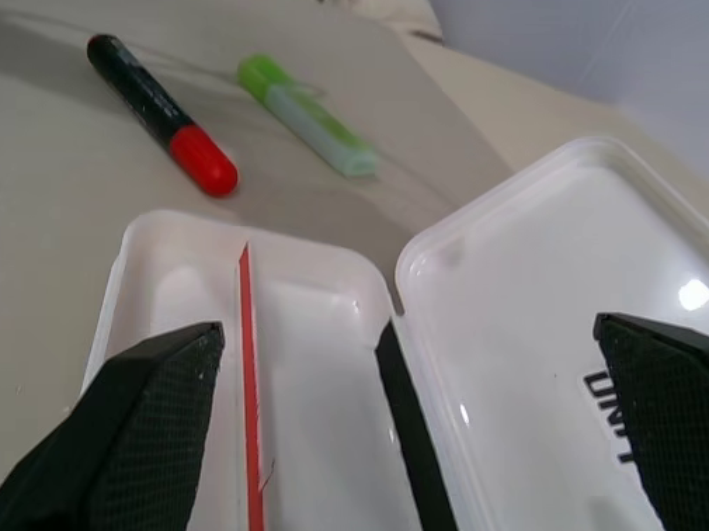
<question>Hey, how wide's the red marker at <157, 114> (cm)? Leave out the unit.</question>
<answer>1.8</answer>
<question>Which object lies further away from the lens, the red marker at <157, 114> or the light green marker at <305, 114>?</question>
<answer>light green marker</answer>
